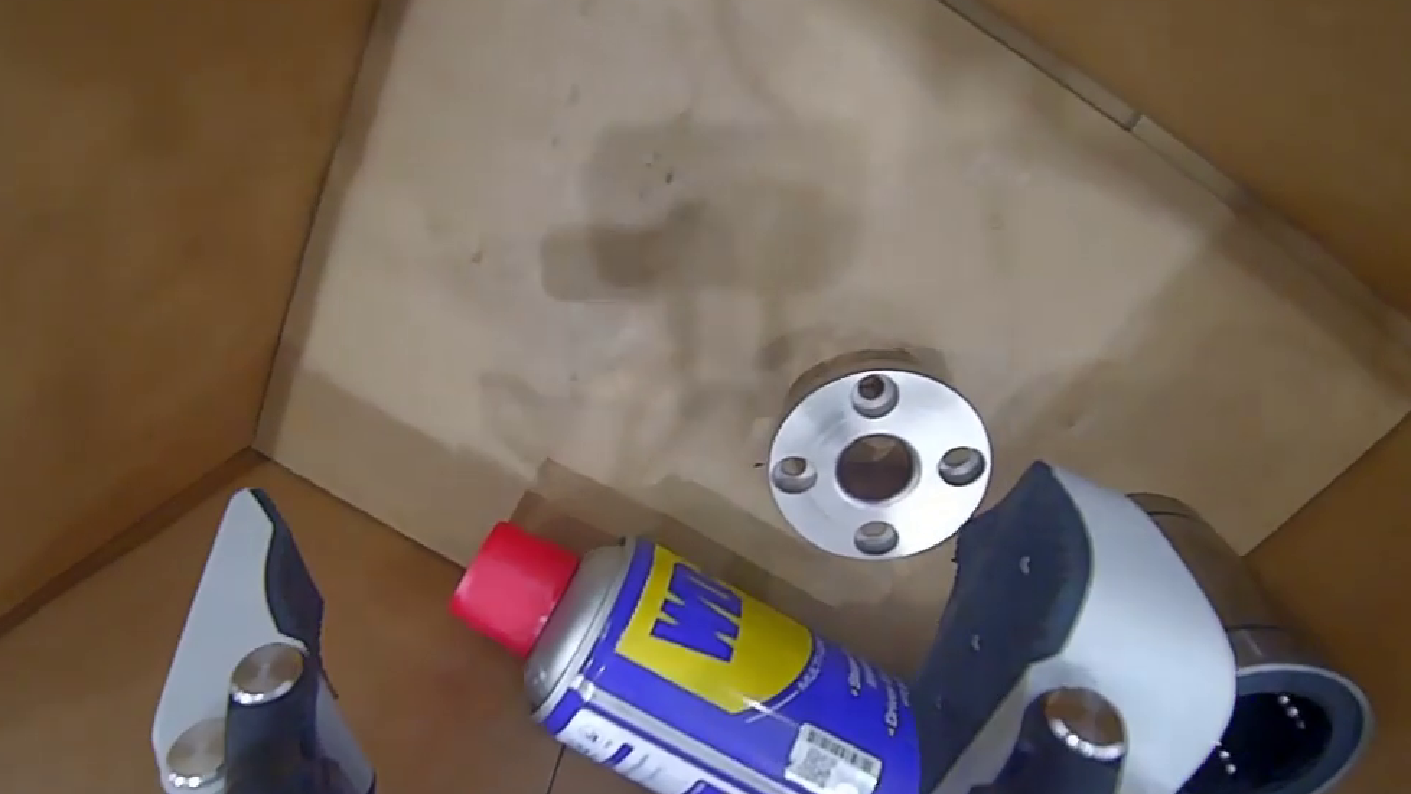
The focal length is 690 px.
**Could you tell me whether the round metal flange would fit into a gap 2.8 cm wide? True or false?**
False

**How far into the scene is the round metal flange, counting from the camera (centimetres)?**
20.3

